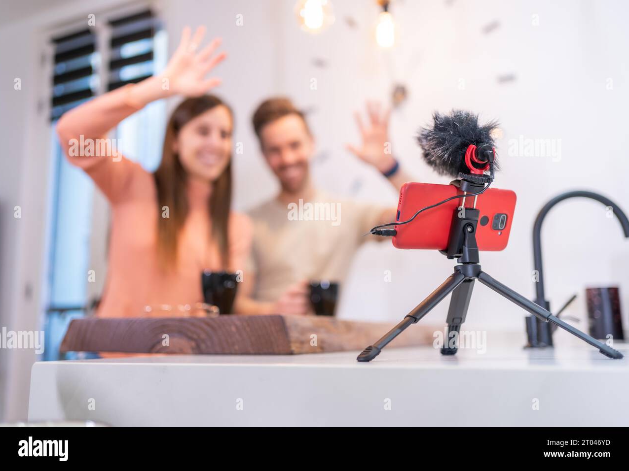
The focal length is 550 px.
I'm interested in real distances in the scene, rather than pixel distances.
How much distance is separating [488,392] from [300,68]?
6.03 ft

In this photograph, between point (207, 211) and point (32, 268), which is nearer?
point (207, 211)

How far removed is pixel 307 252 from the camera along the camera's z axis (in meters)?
2.07

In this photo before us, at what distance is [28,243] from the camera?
2.86 m

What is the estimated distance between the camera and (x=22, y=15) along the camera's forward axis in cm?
302

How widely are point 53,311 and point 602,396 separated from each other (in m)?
2.75

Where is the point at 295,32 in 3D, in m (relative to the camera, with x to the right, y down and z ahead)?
(-0.08, -0.83, 2.24)

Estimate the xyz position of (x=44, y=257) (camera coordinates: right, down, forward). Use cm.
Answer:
(-139, 11, 283)

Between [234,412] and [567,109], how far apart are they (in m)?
1.55

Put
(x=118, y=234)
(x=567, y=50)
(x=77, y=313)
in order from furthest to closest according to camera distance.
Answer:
(x=77, y=313)
(x=118, y=234)
(x=567, y=50)

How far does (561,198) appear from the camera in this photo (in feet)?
4.24

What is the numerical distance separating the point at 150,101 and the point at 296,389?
1256 mm

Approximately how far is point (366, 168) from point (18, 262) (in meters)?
1.93

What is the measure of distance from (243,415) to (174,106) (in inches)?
76.7

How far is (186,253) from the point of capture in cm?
216

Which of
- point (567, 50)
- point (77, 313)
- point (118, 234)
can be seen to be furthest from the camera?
point (77, 313)

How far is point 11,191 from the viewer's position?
292 centimetres

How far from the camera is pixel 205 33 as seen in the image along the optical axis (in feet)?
8.06

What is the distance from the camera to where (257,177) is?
221 cm

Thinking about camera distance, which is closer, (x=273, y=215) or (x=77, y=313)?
(x=273, y=215)

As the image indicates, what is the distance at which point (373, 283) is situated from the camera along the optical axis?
1982 mm

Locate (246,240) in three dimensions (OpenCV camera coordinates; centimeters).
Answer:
(-27, 2, 216)

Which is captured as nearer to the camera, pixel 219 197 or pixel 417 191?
pixel 417 191
